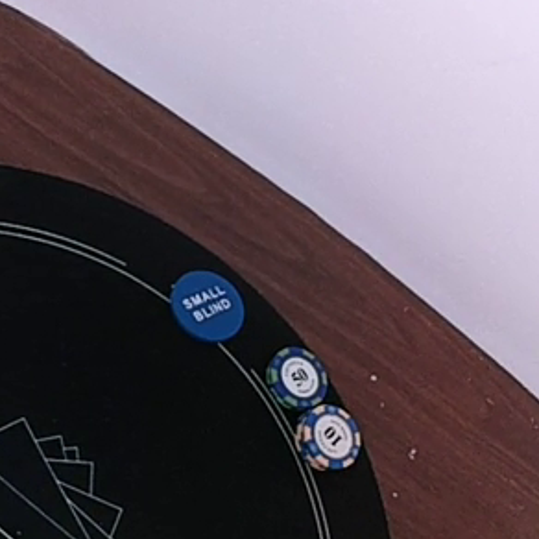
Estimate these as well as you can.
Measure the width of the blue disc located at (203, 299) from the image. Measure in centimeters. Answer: 4.8 cm.
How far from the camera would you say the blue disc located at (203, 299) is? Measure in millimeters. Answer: 388 mm.
